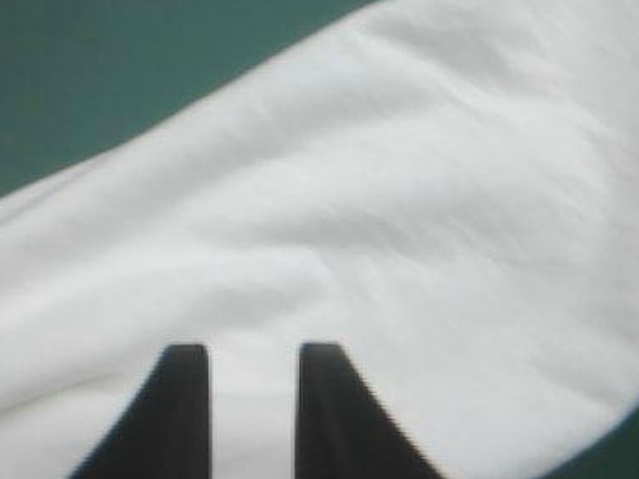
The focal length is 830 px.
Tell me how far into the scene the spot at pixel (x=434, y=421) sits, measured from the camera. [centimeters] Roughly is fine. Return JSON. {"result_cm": 27}
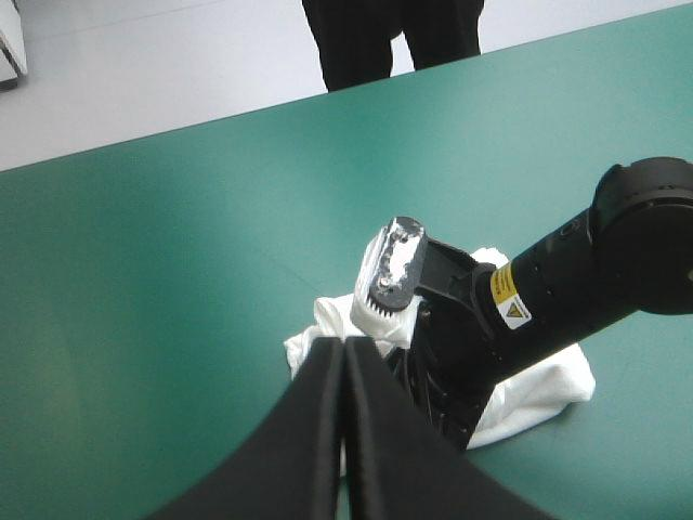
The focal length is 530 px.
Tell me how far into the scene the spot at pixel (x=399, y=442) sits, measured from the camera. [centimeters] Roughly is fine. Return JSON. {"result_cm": 8}
